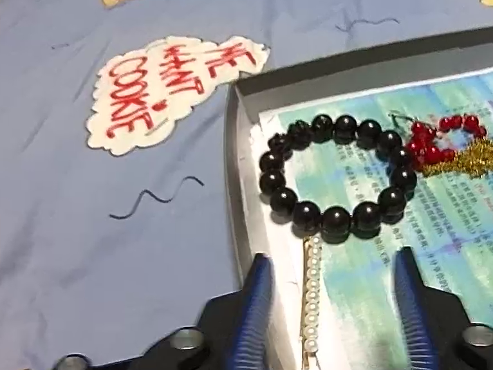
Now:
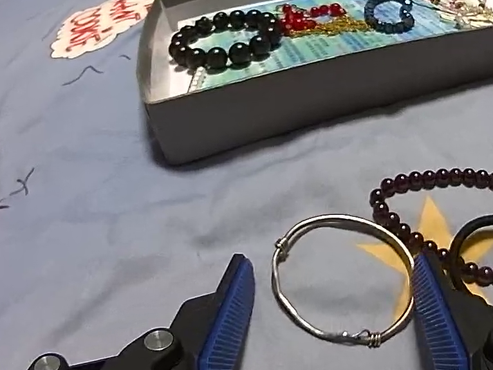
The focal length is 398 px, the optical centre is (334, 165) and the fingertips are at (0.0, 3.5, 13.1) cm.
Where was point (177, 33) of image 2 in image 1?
[267, 151]
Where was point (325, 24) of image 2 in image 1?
[464, 153]
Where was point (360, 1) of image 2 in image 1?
out of view
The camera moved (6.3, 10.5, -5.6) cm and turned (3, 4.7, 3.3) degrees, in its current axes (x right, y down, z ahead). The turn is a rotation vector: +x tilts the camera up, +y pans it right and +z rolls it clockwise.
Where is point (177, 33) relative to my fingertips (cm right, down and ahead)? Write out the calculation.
Match in image 1: (267, 151)
Lens distortion: too large to triangulate
Estimated depth ≈ 26.8 cm
Right of the camera ≈ -11.7 cm
Down from the camera ≈ -9.8 cm
From the fingertips = (right, down, depth) − fingertips = (-11.7, -9.8, 26.8) − (0.0, 3.5, 13.1) = (-11.7, -13.3, 13.7) cm
Between the fingers? no
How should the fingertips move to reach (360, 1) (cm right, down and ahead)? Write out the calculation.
Match in image 1: out of view, so can't triangulate
Estimated depth ≈ 31.8 cm
Right of the camera ≈ 2.2 cm
Down from the camera ≈ -14.0 cm
From the fingertips = (right, down, depth) − fingertips = (2.2, -14.0, 31.8) − (0.0, 3.5, 13.1) = (2.2, -17.5, 18.7) cm
Between the fingers? no
